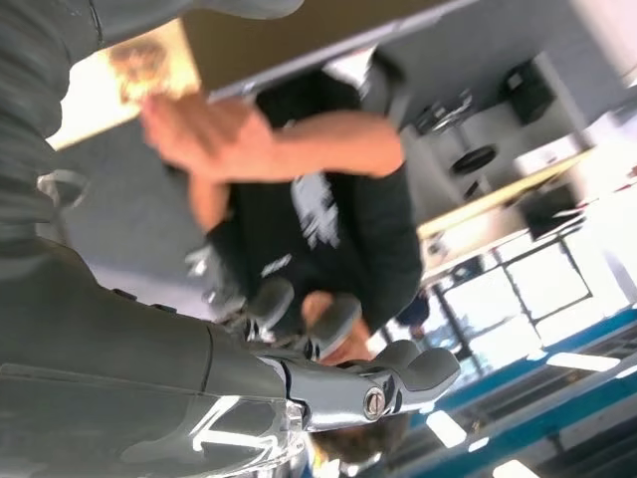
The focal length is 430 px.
What depth does the camera see the point at column 459, row 188 at, in metres? Digits only.
2.72
Report the depth value at the point at column 251, row 52. (in metres) Digits only.
0.29
So which is further, the point at column 548, row 210 or the point at column 143, row 44?
point at column 548, row 210
